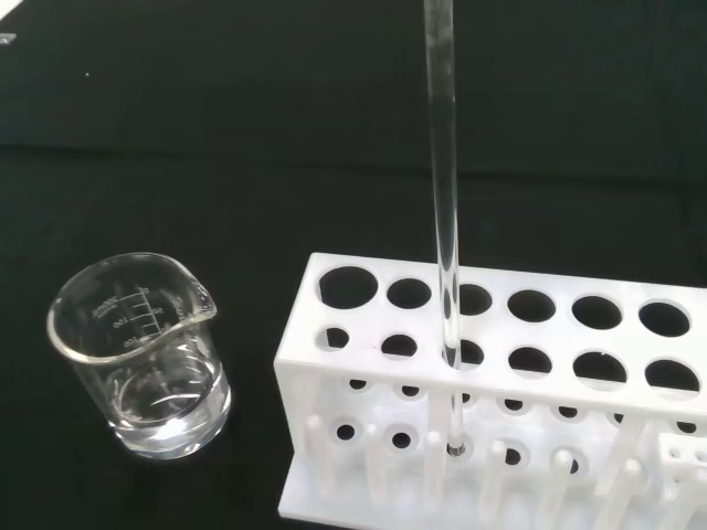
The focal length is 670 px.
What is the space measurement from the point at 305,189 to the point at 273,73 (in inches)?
7.15

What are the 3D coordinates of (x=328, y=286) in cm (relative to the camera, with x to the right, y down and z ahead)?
(-1.4, 1.1, 34.6)

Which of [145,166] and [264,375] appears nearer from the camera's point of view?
[264,375]

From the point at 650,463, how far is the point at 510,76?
0.387m

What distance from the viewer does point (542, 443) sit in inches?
13.84

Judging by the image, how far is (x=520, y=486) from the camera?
13.19 inches

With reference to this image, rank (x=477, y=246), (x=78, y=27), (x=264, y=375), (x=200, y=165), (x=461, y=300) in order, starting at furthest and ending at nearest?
1. (x=78, y=27)
2. (x=200, y=165)
3. (x=477, y=246)
4. (x=264, y=375)
5. (x=461, y=300)

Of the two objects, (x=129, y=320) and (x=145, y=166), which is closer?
(x=129, y=320)

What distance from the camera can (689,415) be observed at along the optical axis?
0.270 m

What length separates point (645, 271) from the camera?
1.443ft

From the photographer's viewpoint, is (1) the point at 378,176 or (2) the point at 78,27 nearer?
(1) the point at 378,176

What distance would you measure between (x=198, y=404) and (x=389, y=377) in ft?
0.365

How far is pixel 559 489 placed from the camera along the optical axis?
0.956ft

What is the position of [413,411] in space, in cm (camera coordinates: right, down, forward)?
(3.1, 8.0, 37.1)

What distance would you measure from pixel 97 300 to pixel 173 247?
14.7 centimetres

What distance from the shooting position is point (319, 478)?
1.085 feet

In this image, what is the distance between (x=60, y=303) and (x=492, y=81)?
43.3cm

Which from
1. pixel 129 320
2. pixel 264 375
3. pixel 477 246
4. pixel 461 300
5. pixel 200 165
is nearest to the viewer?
pixel 461 300

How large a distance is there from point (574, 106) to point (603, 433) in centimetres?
31.9

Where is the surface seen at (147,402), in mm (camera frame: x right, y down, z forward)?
(-101, 66, 328)

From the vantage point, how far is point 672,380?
1.231ft

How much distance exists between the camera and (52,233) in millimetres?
504

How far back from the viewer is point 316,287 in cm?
33.0
